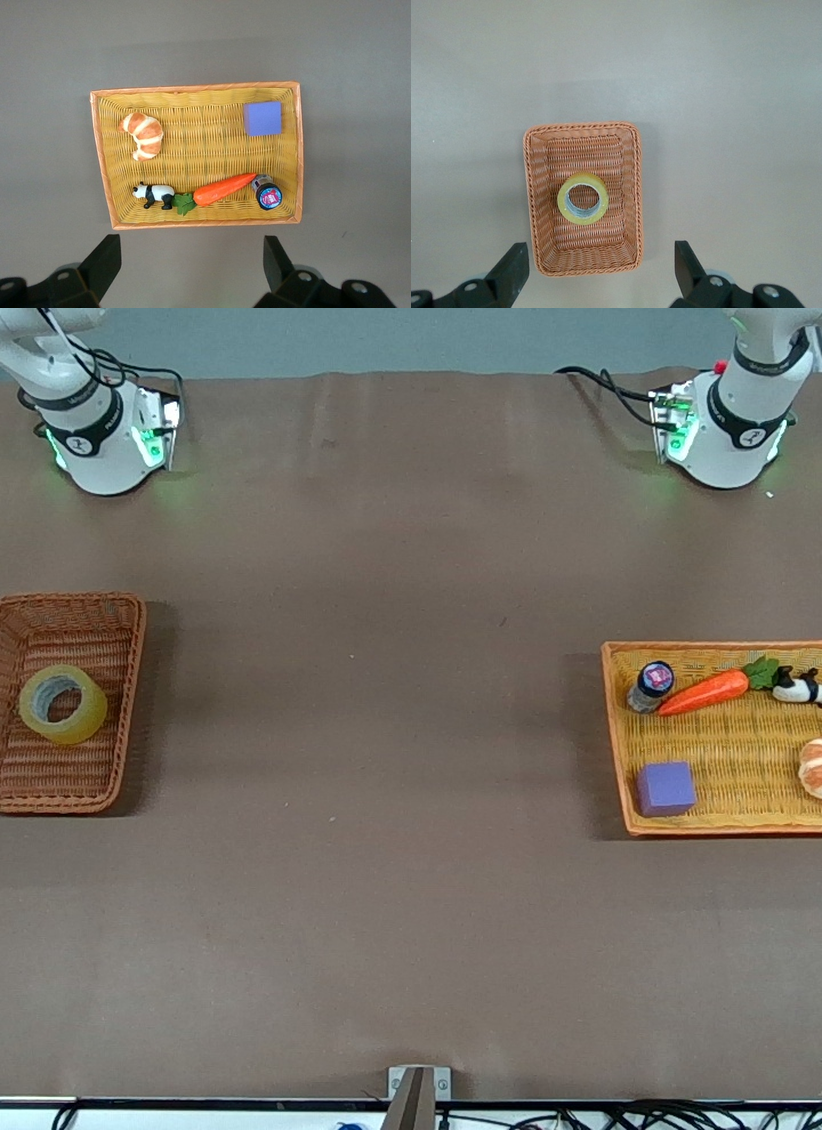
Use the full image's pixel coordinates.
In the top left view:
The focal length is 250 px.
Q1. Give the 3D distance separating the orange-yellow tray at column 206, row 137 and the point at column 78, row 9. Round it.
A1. 14 in.

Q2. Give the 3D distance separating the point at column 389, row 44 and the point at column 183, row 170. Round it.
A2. 20 in.

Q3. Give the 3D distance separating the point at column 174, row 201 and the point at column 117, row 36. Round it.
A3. 14 in.

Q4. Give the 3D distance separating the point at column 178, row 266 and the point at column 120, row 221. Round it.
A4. 8 in.

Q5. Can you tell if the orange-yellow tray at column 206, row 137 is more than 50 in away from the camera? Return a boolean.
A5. False

